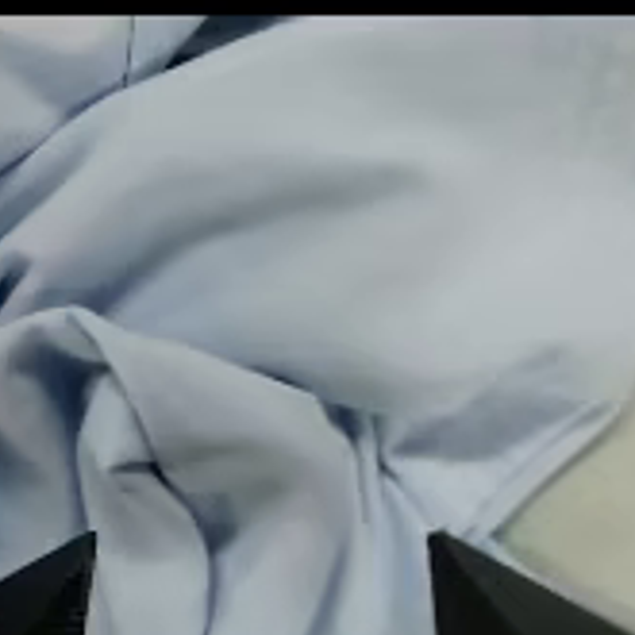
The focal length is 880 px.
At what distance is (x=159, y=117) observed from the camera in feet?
0.802

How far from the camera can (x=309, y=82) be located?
241mm

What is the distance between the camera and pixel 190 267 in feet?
0.807

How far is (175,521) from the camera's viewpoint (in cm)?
24.1

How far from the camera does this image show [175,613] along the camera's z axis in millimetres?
236

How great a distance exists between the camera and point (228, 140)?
24.0 cm

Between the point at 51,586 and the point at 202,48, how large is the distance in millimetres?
159

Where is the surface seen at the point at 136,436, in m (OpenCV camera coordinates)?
(-0.050, 0.033, 0.239)

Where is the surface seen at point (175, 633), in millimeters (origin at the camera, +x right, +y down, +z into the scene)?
(-39, 87, 235)

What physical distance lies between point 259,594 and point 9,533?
0.074 meters

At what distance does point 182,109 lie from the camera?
0.800 feet

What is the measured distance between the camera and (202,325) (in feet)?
0.794

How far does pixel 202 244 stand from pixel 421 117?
68mm

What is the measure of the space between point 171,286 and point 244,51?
0.217 ft

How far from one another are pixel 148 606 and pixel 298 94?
0.145 meters

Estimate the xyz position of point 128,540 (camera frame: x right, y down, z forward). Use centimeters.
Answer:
(-5.2, 6.2, 23.9)

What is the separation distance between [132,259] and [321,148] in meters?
0.060

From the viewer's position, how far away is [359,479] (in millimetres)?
239
